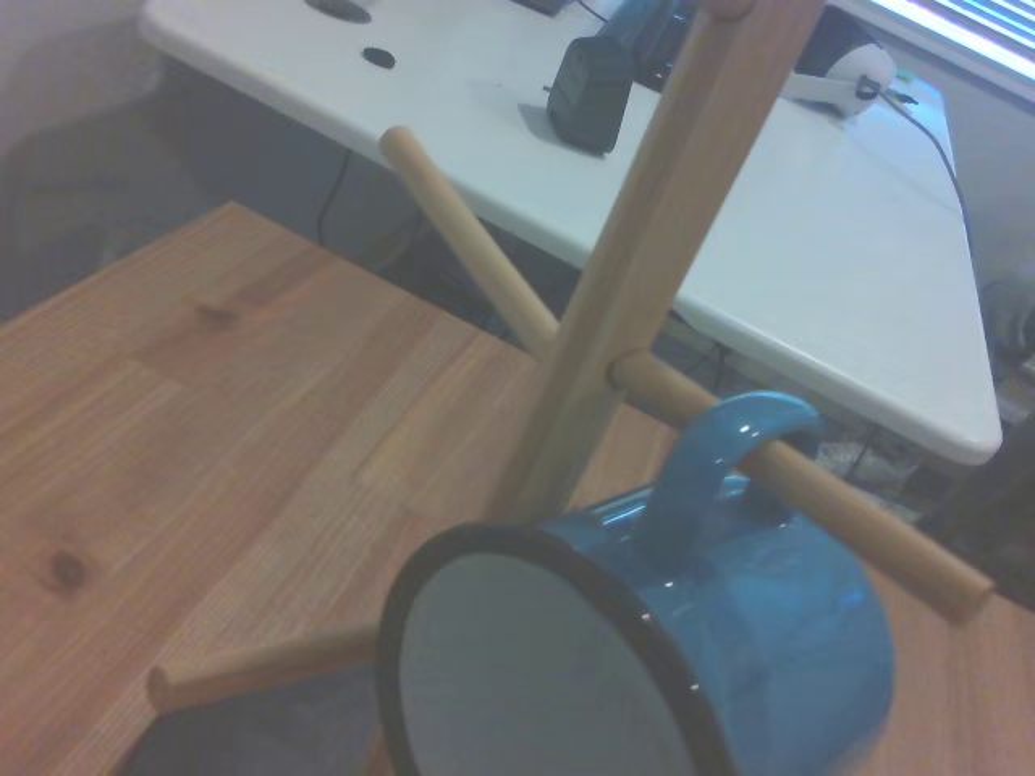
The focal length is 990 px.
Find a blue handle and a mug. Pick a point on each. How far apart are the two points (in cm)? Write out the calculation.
Blue handle: pixel (756, 419), depth ~ 18.1 cm
Mug: pixel (676, 626), depth ~ 17.1 cm
Offset across the image ~ 3.9 cm
Depth offset = 18.1 - 17.1 = 1.0 cm
Distance = sqrt(offset across the image**2 + depth offset**2) = sqrt(3.9**2 + 1.0**2) = 4.0 cm
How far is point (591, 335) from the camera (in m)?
0.197
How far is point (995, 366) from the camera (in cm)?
177.8
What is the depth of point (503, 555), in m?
0.181
